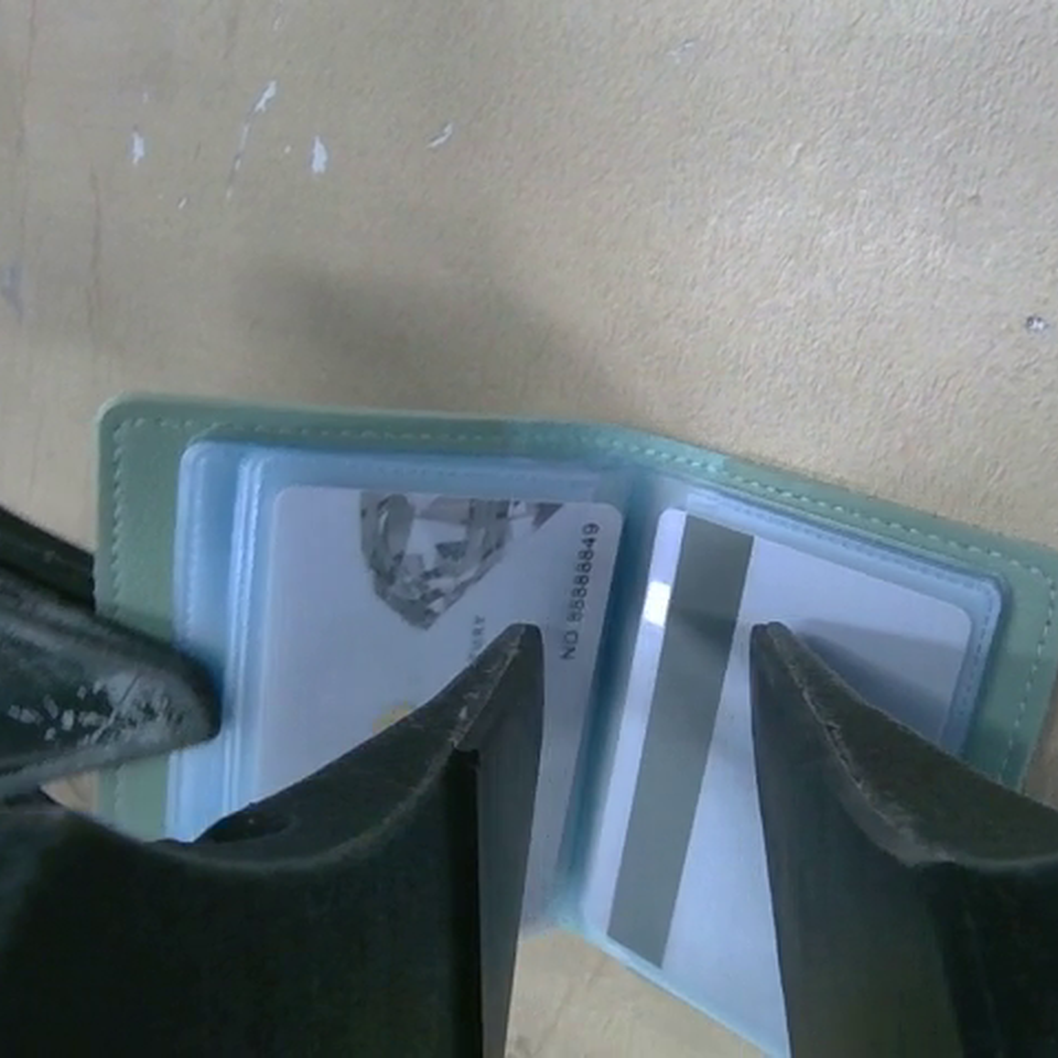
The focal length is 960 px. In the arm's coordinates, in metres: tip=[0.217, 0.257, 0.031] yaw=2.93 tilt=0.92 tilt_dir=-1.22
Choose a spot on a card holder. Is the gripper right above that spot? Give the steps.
Card holder: pixel (931, 605)
Going straight down, the gripper lands at: (686, 627)
Offset right in the image: about 0.039 m
Offset up in the image: about 0.007 m
Image right, in the arm's axes = (cos(yaw), sin(yaw)) = (cos(2.93), sin(2.93)) = (-0.978, 0.210)
Image up, in the arm's axes = (-sin(yaw), cos(yaw)) = (-0.210, -0.978)
Move = offset right * image right + offset up * image up = 0.039 * (-0.978, 0.210) + 0.007 * (-0.210, -0.978) = (-0.040, 0.001) m
Goal = tip + move = (0.217, 0.257) + (-0.040, 0.001) = (0.177, 0.258) m
Length of the move = sqrt((-0.040)^2 + 0.001^2) = 0.040 m
Lined up (within 0.02 m)? 0.040 >= 0.02, so no
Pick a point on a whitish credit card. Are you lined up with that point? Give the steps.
Whitish credit card: pixel (406, 571)
Going straight down, the gripper lands at: (686, 627)
Offset right in the image: about -0.028 m
Offset up in the image: about 0.011 m
Image right, in the arm's axes = (cos(yaw), sin(yaw)) = (cos(2.93), sin(2.93)) = (-0.978, 0.210)
Image up, in the arm's axes = (-sin(yaw), cos(yaw)) = (-0.210, -0.978)
Move = offset right * image right + offset up * image up = -0.028 * (-0.978, 0.210) + 0.011 * (-0.210, -0.978) = (0.025, -0.017) m
Goal = tip + move = (0.217, 0.257) + (0.025, -0.017) = (0.242, 0.240) m
Length of the move = sqrt(0.025^2 + (-0.017)^2) = 0.030 m
Lined up (within 0.02 m)? 0.030 >= 0.02, so no
